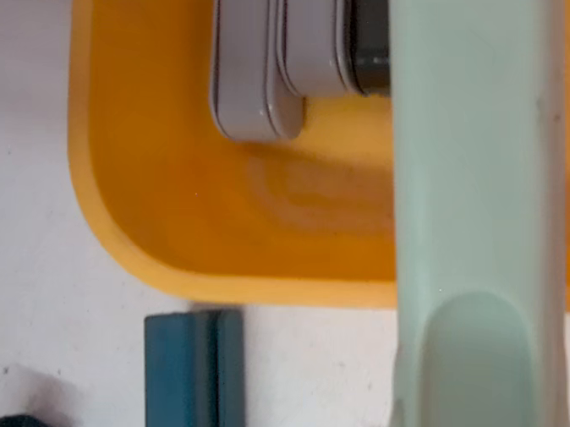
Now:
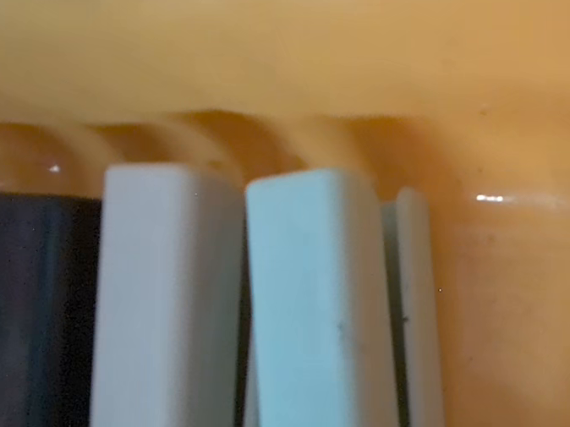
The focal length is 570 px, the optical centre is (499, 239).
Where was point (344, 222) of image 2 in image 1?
out of view
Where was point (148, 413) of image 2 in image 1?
out of view
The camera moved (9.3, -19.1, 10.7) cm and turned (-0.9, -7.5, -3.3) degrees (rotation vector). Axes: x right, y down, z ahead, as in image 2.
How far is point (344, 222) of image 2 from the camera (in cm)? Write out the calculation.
In image 1: out of view, so can't triangulate
Depth by eye ≈ 9.9 cm
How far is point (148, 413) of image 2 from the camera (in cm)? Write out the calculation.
In image 1: out of view, so can't triangulate
Depth by eye ≈ 10.3 cm
